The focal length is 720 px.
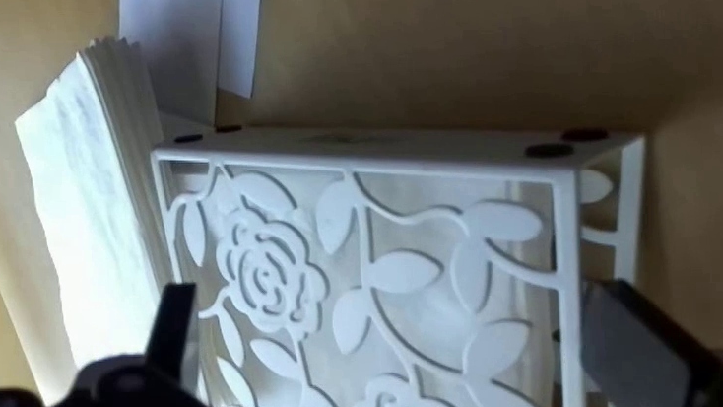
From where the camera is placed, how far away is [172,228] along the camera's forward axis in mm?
280

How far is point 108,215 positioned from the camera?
1.023 feet

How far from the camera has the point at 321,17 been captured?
0.262m

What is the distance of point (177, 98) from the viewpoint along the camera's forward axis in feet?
1.060

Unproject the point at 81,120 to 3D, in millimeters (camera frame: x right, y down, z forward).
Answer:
(-125, -37, 309)

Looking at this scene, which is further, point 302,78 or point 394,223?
point 302,78

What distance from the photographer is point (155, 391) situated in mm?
108

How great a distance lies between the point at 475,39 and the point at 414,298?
8.0 cm

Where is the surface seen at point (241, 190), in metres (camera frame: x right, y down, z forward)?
(-0.042, -0.005, 0.252)

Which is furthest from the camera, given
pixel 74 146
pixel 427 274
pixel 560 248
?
pixel 74 146

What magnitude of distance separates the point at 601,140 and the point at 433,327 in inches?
2.84

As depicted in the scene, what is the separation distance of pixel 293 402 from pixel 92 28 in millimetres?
218

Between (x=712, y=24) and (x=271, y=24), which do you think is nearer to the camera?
(x=712, y=24)

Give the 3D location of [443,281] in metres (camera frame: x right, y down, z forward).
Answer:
(0.023, 0.023, 0.216)

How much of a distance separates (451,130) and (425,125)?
0.013m

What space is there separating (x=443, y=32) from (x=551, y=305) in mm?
90

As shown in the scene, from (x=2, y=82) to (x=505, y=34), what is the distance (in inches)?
13.52

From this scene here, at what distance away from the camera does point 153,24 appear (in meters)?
0.322

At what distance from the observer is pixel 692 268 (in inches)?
7.93

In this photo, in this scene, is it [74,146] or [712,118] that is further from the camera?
[74,146]

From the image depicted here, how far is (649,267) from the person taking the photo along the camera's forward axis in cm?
20.8

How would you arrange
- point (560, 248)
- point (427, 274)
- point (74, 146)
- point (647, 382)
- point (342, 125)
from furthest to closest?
1. point (74, 146)
2. point (342, 125)
3. point (427, 274)
4. point (560, 248)
5. point (647, 382)

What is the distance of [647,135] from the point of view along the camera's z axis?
0.201 m
